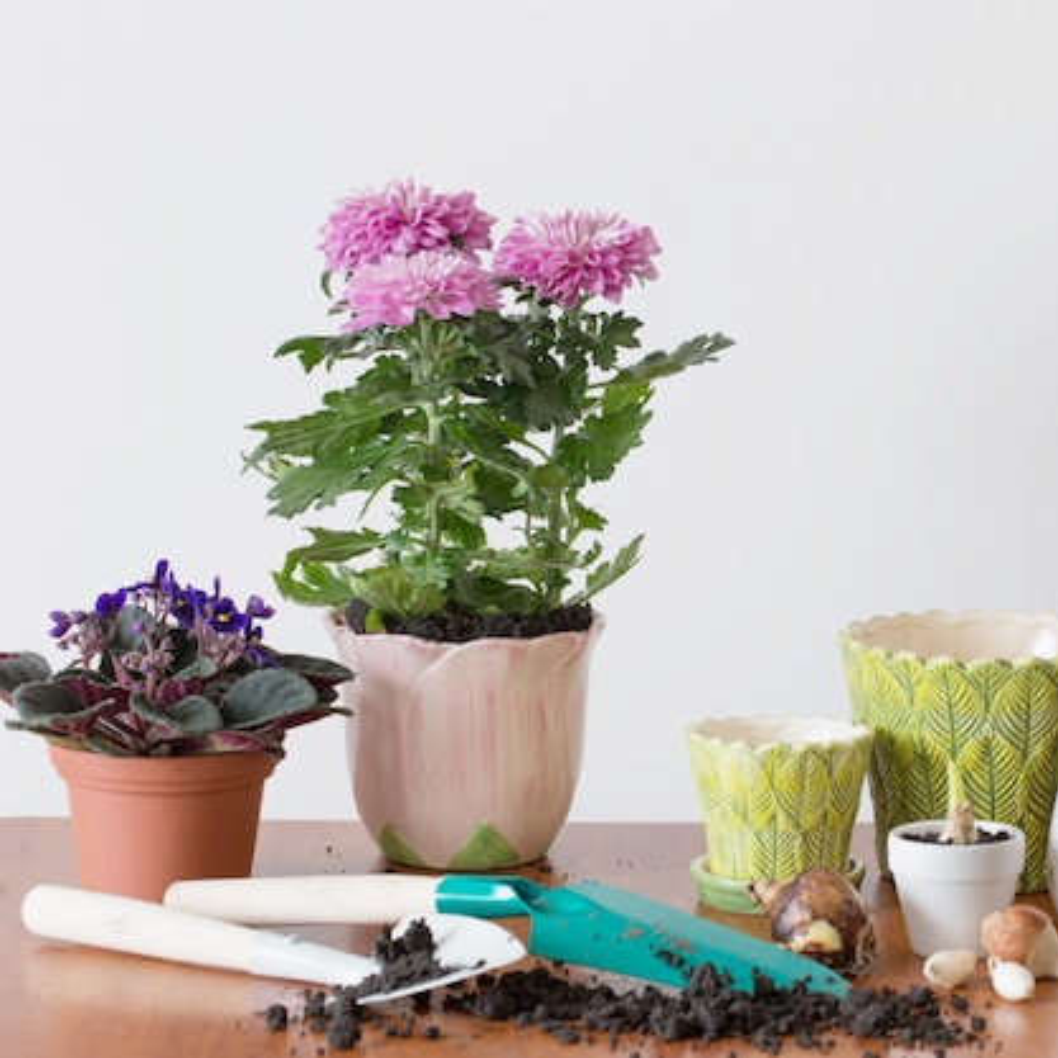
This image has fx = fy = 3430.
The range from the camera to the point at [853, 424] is two hundred twenty-five centimetres.
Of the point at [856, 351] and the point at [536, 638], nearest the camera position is the point at [536, 638].
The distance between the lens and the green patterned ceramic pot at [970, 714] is one hundred seventy-six centimetres.
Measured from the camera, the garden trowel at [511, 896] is one hundred sixty-two centimetres away.
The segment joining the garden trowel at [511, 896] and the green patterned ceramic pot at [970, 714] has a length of twenty-seven centimetres.
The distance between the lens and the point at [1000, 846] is one hundred sixty-six centimetres.
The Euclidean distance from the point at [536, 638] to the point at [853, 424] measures fifty-two centimetres.
